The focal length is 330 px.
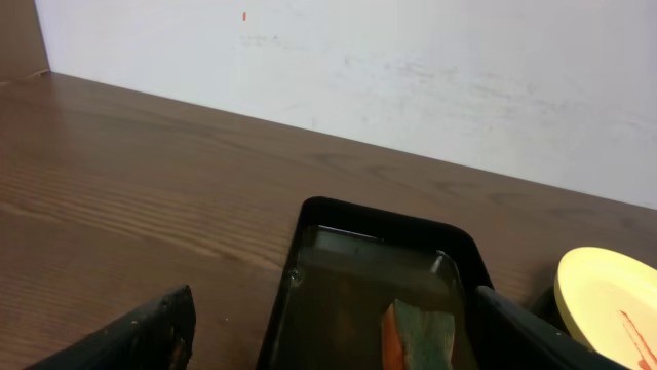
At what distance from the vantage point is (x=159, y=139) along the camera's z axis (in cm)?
47.4

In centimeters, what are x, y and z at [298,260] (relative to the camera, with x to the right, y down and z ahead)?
(-3.3, 7.4, 32.9)

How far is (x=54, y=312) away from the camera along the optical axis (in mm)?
238

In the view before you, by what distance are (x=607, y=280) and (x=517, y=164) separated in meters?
0.290

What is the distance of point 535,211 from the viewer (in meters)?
0.528

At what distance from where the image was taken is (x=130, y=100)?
0.563 metres

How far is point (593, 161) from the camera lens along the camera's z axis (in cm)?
59.4

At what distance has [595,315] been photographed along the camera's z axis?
32.1 centimetres

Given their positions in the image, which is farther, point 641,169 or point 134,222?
point 641,169

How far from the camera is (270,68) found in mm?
562

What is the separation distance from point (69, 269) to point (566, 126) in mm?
706

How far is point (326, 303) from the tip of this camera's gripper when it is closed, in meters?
0.208

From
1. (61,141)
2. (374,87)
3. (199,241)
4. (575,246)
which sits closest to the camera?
(199,241)

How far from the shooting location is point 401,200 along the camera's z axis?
0.471 meters

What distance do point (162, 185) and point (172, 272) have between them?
13.8cm

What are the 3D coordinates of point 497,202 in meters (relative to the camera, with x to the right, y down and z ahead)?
(0.262, 0.027, 0.525)

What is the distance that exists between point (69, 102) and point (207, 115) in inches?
8.01

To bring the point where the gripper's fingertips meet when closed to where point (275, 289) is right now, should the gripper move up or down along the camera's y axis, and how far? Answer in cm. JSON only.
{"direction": "down", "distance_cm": 5.9}

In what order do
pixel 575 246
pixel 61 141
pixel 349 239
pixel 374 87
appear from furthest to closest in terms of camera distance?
pixel 374 87, pixel 575 246, pixel 61 141, pixel 349 239

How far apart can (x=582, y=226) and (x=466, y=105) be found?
0.264m

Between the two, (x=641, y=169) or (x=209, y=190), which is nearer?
(x=209, y=190)

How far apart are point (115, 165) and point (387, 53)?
420mm

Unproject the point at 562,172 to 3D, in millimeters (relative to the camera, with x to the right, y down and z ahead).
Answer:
(425, -25, 609)

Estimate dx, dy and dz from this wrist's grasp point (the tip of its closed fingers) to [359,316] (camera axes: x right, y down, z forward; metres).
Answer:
(0.026, 0.079, 0.193)

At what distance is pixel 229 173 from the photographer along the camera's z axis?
0.438m

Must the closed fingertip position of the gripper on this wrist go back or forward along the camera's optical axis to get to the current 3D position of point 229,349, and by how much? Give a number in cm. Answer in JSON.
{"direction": "forward", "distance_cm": 14.8}

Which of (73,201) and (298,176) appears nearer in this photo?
(73,201)
